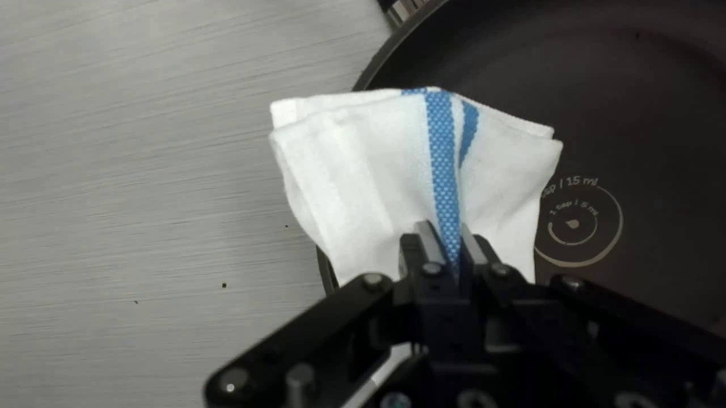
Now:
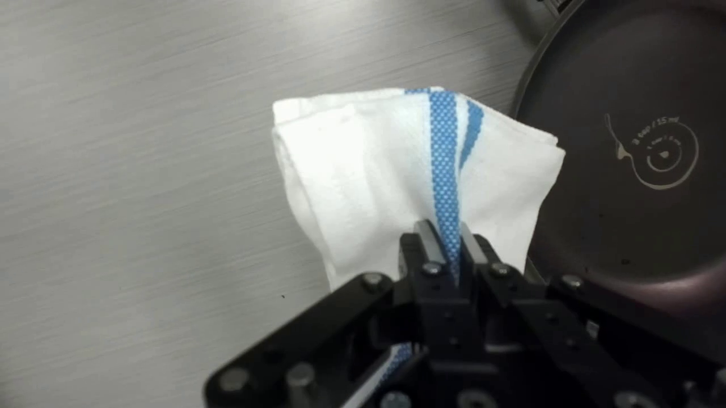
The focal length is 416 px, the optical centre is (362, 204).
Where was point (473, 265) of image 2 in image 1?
on the gripper
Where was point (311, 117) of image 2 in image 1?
moved
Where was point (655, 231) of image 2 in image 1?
hidden
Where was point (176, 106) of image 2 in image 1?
[23, 85]
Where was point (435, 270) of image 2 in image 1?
on the gripper
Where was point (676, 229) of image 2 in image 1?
hidden
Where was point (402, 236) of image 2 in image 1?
moved
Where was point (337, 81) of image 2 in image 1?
[177, 76]
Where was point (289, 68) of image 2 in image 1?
[128, 56]
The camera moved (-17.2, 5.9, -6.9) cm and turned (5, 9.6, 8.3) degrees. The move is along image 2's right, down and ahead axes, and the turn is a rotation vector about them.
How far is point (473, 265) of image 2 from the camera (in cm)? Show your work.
In image 1: it moves with the camera, so can't triangulate
Depth by eye ≈ 13.7 cm
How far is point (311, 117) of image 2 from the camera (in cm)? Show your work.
In image 1: it moved, so can't triangulate
Depth by eye ≈ 16.3 cm
